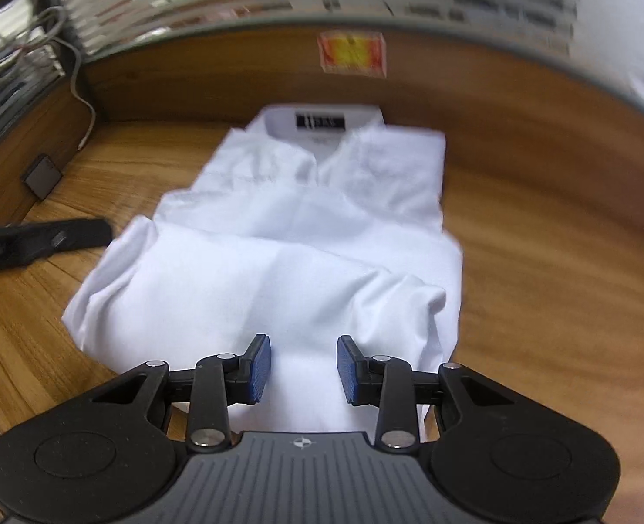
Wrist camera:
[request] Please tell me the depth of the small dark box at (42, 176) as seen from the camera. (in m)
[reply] around 0.357m
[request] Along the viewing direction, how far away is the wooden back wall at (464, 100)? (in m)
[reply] around 0.249m
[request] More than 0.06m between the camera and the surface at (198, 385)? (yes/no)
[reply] yes
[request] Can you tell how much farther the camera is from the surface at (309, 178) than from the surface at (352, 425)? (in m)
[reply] around 0.121m
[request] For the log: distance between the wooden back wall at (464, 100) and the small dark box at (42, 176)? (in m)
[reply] around 0.567m
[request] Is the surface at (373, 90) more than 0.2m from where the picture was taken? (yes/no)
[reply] yes
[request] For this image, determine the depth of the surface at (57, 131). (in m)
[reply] around 0.376m
